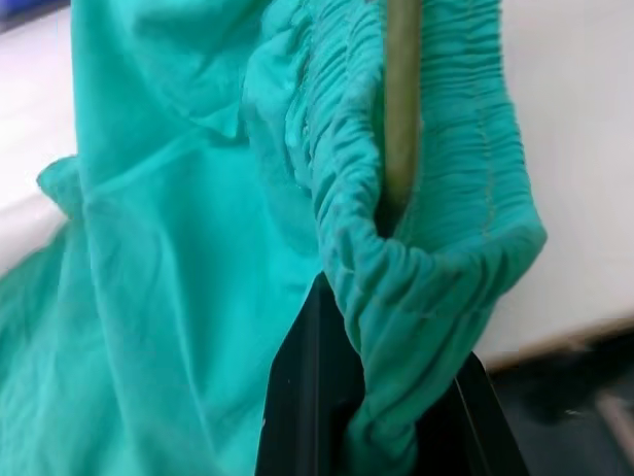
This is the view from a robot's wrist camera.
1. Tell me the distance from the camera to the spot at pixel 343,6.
~8.2 centimeters.
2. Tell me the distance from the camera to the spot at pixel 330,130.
~6.8 centimeters.
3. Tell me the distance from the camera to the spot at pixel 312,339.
~6.4 centimeters.
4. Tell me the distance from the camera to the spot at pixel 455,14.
~7.0 centimeters.
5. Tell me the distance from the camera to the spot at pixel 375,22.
~7.1 centimeters.
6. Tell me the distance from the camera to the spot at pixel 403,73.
~6.3 centimeters.
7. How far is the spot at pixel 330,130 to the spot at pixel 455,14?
~3.0 centimeters.
